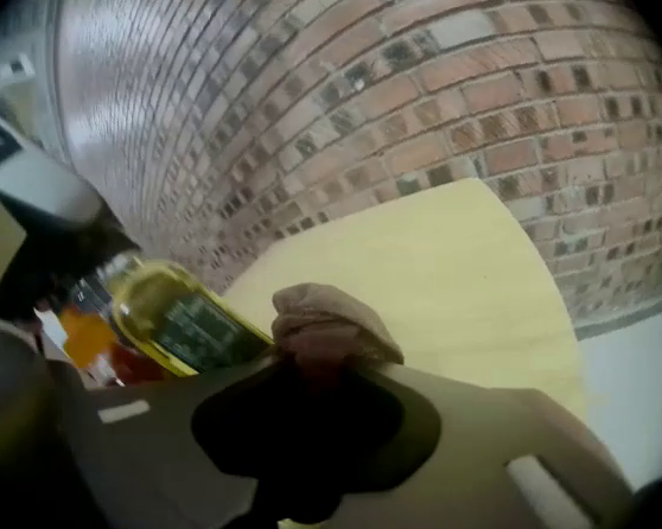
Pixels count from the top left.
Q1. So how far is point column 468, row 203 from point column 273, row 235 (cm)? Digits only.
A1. 55.2

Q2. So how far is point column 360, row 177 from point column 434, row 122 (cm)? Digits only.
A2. 18.6

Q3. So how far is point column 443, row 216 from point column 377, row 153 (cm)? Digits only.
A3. 19.3

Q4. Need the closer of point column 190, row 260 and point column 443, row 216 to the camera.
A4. point column 443, row 216

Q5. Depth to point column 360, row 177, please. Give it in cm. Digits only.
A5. 37.4

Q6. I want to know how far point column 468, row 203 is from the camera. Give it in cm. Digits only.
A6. 22.7

